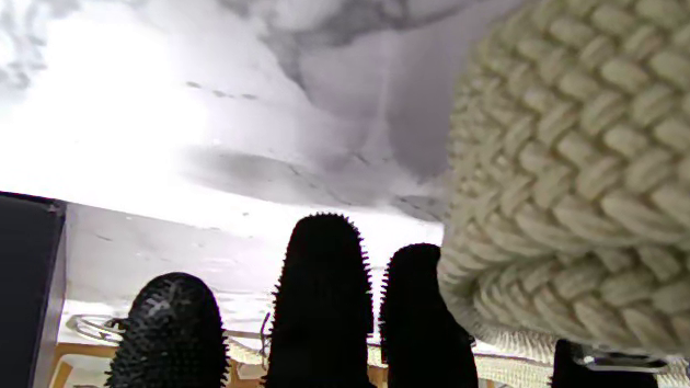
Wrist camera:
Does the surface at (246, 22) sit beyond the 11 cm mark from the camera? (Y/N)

N.

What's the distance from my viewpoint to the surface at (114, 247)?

19.8 cm.

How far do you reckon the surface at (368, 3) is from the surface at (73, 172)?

8.9 cm.

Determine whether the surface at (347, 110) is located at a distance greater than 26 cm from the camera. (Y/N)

N.

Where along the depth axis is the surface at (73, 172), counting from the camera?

14.0 cm.

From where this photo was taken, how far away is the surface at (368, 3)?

7.8 cm.

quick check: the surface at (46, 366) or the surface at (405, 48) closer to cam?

The surface at (405, 48).

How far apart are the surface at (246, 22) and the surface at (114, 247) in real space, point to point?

13.4 cm.

